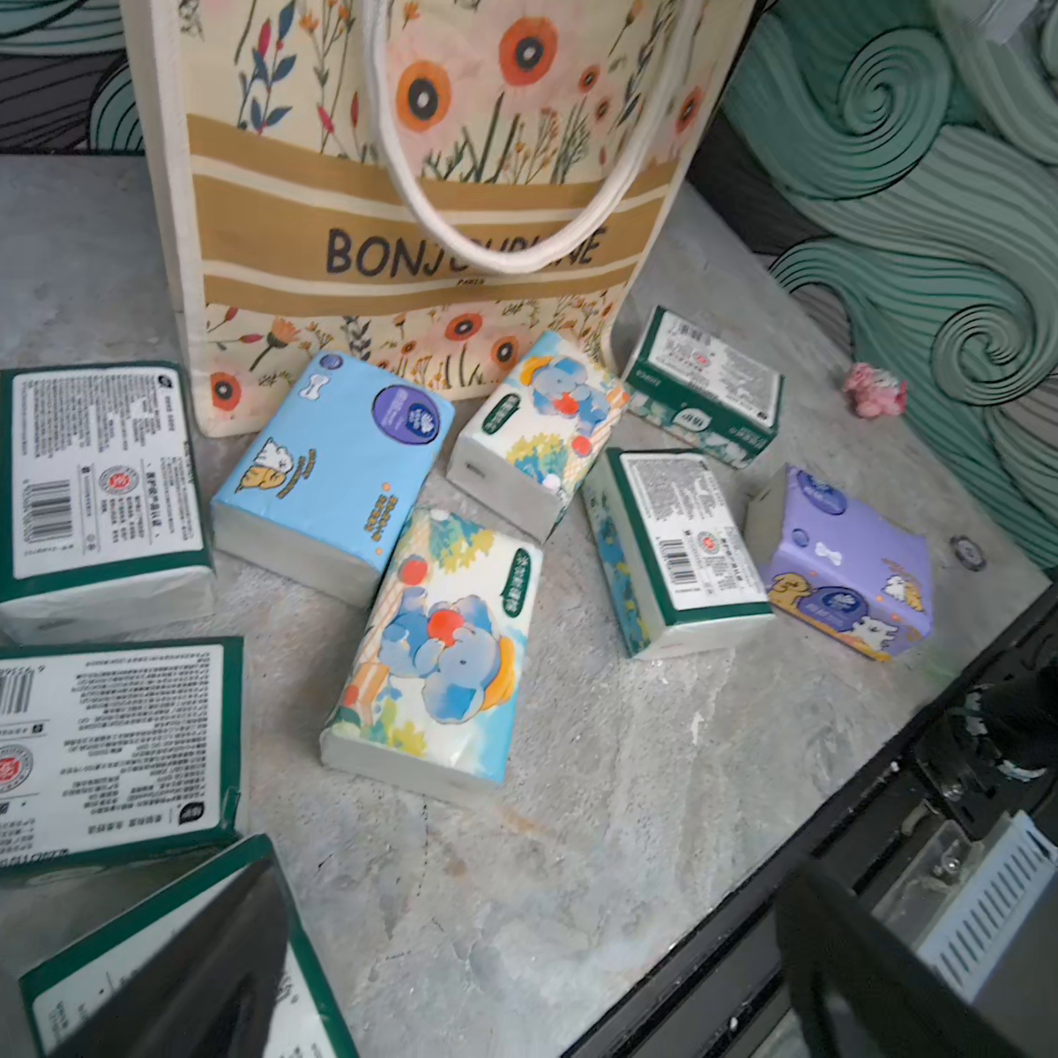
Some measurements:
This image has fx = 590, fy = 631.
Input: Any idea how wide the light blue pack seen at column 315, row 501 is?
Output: about 9.7 centimetres
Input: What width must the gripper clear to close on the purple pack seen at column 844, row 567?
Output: about 10.5 centimetres
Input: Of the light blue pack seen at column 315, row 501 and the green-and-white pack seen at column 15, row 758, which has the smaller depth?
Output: the green-and-white pack
